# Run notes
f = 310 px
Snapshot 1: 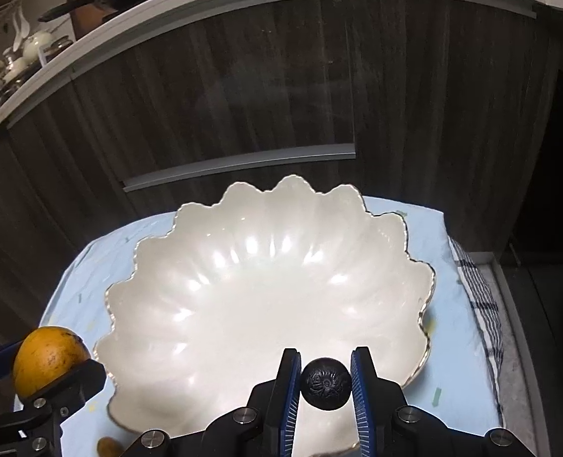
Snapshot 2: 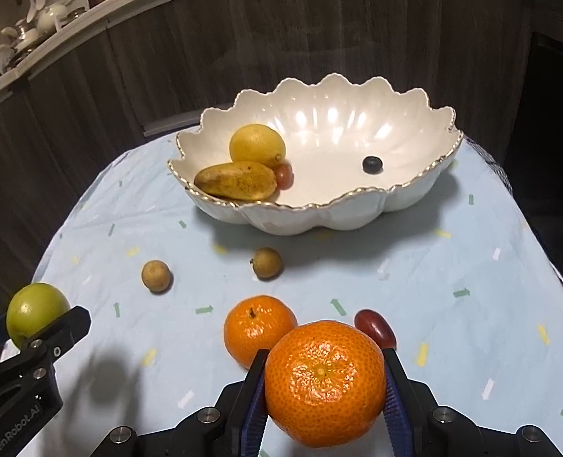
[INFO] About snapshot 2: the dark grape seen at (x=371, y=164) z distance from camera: 12 inches.
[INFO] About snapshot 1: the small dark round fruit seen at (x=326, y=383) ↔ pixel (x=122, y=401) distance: 7 inches.
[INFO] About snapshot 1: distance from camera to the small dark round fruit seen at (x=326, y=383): 4 inches.
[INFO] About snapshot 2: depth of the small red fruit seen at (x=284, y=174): 12 inches.
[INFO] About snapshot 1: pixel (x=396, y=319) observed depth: 8 inches.
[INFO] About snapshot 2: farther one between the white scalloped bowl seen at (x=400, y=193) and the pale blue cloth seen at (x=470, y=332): The white scalloped bowl.
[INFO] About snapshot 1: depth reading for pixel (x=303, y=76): 20 inches.
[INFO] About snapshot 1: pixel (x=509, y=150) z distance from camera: 20 inches.
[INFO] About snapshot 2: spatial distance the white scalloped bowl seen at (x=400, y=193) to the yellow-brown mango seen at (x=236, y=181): 6 inches.
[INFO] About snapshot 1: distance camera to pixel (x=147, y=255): 12 inches.
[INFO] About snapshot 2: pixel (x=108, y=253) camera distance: 12 inches.
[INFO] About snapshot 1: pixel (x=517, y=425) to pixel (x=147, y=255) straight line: 32 inches.
